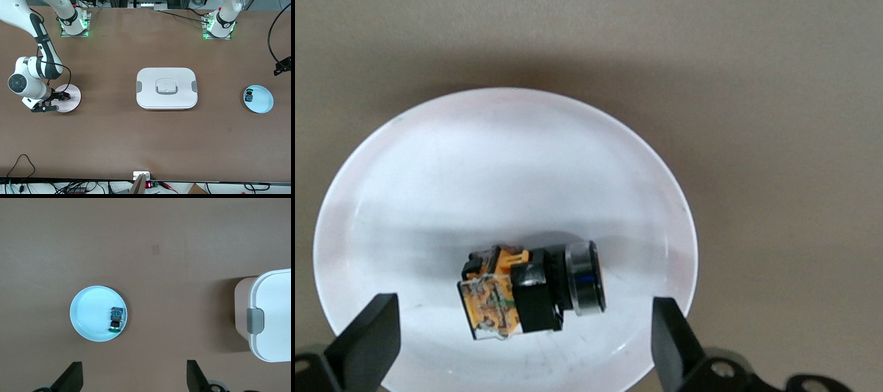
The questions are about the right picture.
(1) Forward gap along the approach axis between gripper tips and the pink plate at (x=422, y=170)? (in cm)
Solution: 4.7
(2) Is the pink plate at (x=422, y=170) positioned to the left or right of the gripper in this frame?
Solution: left
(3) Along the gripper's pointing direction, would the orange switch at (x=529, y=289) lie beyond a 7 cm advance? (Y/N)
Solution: N
